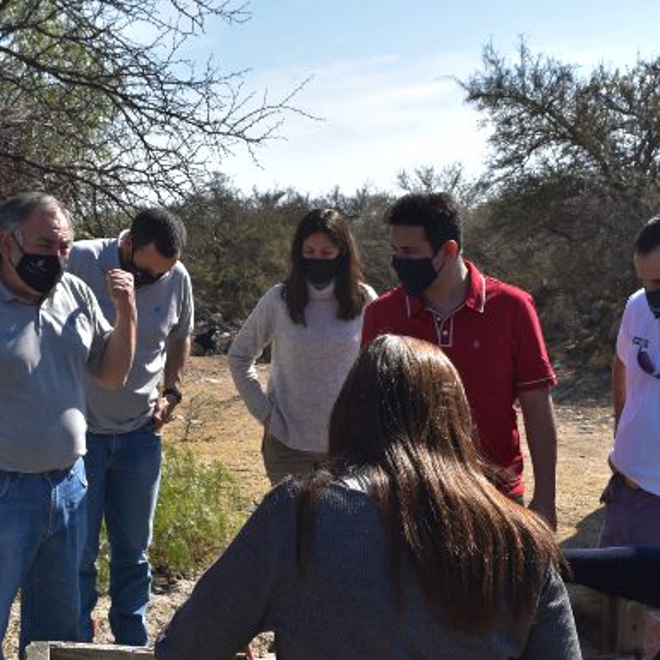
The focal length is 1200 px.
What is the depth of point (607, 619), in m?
3.533
